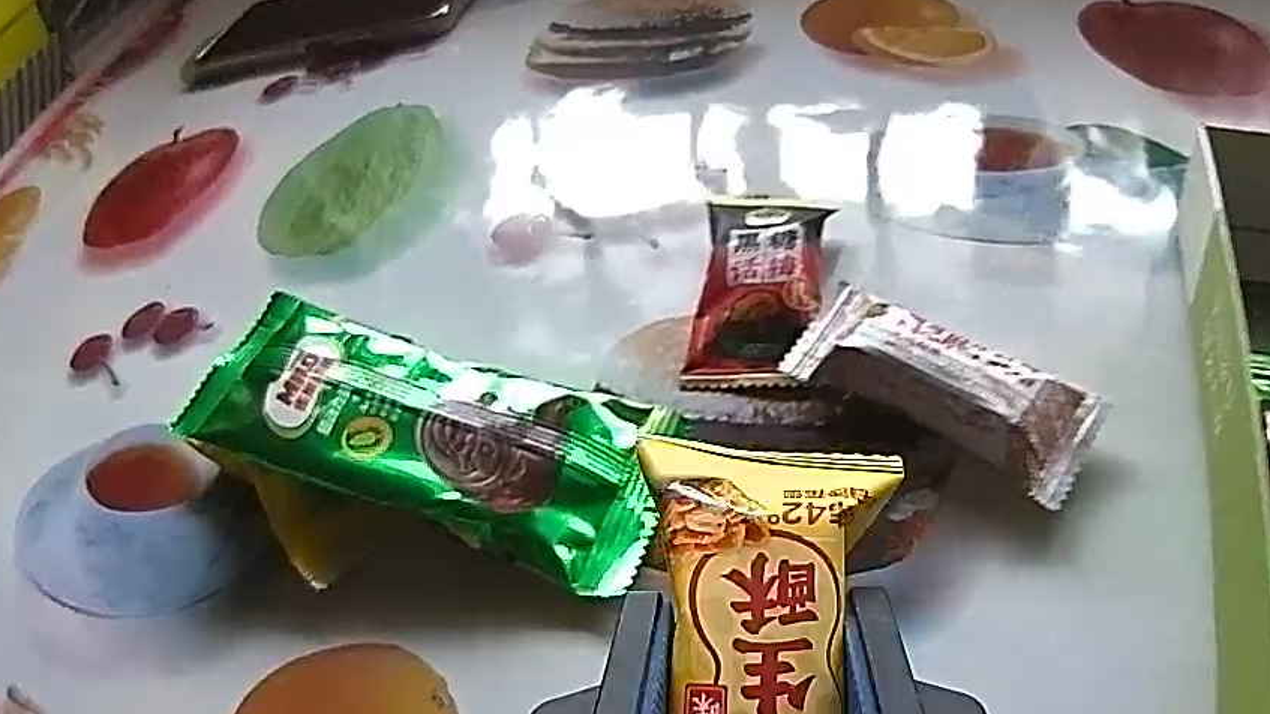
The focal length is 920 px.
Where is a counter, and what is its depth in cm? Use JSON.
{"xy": [596, 141], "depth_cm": 31.6}
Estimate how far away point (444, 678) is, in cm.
18.9
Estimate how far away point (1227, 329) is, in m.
0.19
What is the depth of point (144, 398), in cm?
26.1
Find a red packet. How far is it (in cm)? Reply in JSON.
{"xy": [759, 303], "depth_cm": 24.0}
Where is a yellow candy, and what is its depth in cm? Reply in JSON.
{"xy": [766, 681], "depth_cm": 10.5}
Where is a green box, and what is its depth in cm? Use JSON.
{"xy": [1225, 410], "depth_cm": 18.7}
